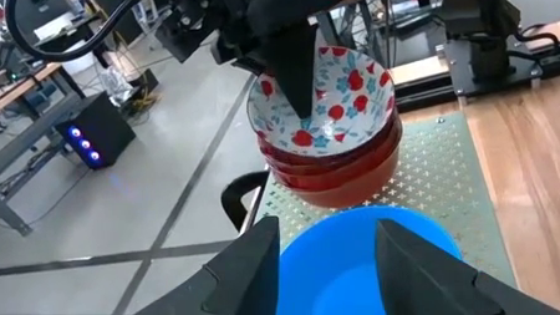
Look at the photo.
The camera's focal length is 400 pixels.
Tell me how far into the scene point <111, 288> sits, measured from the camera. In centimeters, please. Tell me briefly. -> The estimated depth of point <111, 288> from the camera is 224.8 cm.
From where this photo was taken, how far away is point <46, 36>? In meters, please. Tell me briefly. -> Point <46, 36> is at a depth of 4.165 m.
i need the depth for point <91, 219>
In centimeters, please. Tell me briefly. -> From where the picture was taken, point <91, 219> is about 297.9 cm away.
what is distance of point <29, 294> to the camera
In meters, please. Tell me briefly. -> The z-distance from the camera to point <29, 294> is 2.542 m.
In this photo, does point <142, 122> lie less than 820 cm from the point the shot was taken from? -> Yes.
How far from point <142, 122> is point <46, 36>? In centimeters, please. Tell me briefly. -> Going straight from point <46, 36> to point <142, 122> covers 128.2 cm.
